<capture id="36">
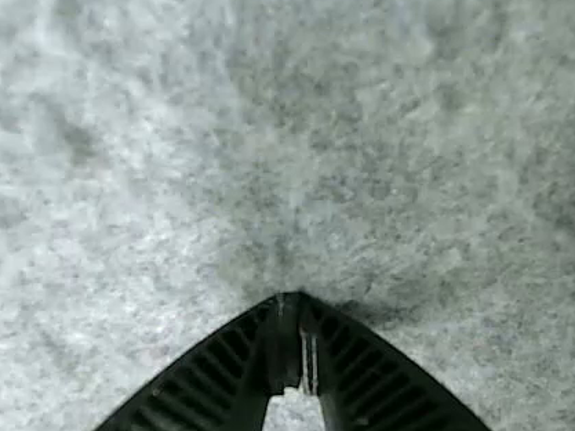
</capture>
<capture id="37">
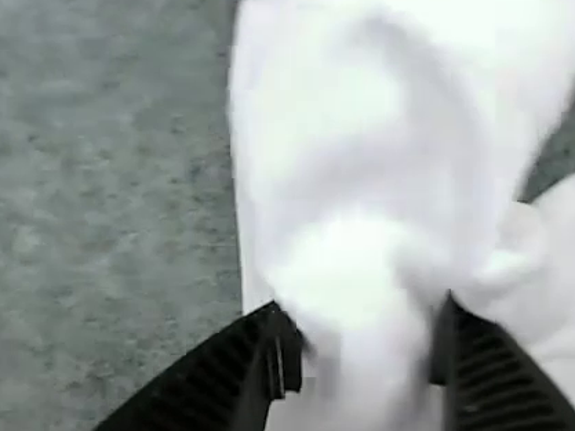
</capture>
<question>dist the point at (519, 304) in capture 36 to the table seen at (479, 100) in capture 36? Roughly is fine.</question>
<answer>Around 5 cm, point to point.</answer>
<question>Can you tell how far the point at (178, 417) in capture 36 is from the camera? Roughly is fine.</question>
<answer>10 cm, roughly.</answer>
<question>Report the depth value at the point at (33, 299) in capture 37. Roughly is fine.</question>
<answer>The depth is 14 cm.</answer>
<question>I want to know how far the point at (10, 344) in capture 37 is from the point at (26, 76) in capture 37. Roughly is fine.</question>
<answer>The distance is about 6 cm.</answer>
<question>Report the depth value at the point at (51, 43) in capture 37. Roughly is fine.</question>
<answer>The depth is 12 cm.</answer>
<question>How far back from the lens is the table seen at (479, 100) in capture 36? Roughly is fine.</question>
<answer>Somewhere near 11 cm.</answer>
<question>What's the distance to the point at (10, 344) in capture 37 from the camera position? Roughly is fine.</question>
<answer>The camera is 15 cm from the point at (10, 344) in capture 37.</answer>
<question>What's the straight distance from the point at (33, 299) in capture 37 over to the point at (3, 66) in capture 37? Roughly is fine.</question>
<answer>About 5 cm.</answer>
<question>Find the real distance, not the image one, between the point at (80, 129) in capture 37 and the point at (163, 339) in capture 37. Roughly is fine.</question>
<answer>Roughly 5 cm in a straight line.</answer>
